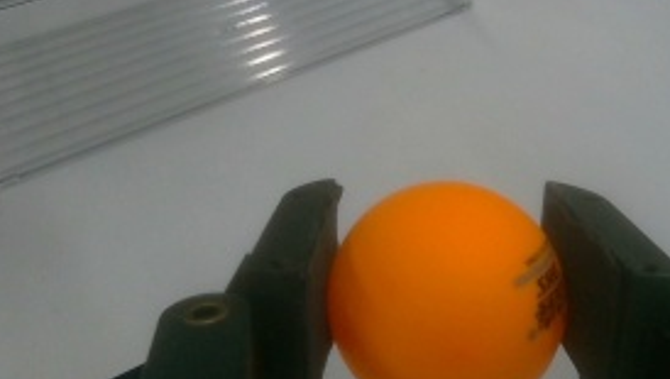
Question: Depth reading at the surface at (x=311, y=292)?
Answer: 2.9 inches

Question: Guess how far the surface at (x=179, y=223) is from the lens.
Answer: 8.4 inches

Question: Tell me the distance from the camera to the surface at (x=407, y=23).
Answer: 10.9 inches

